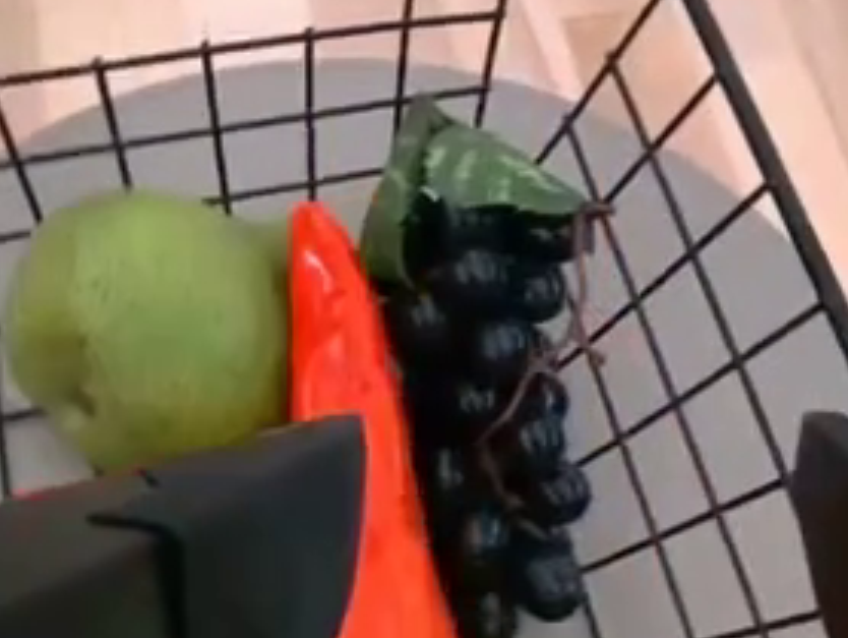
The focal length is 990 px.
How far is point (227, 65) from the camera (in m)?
0.35
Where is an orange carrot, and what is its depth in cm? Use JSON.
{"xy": [382, 587], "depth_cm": 21.5}
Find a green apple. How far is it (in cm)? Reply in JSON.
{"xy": [141, 328], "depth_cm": 23.0}
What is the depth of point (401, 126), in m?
0.27
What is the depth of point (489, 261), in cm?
24.8
